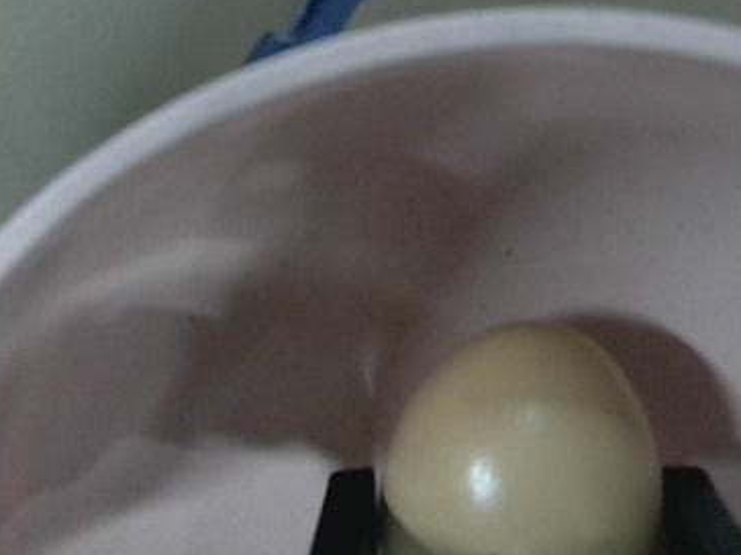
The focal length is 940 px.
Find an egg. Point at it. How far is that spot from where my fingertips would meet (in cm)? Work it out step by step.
Where the fingertips would meet: pixel (515, 527), depth ≈ 16.0 cm
Egg: pixel (521, 472), depth ≈ 13.5 cm
Ahead = object depth - fingertip depth = 13.5 - 16.0 = -2.5 cm
Right of the fingertips ≈ -0.1 cm
Down from the fingertips ≈ -1.7 cm
Distance = sqrt(ahead^2 + right^2 + down^2) = sqrt((-2.5)^2 + (-0.1)^2 + (-1.7)^2) = 3.0 cm
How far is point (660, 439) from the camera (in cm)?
15.9
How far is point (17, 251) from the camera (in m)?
0.149
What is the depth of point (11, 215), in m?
0.151
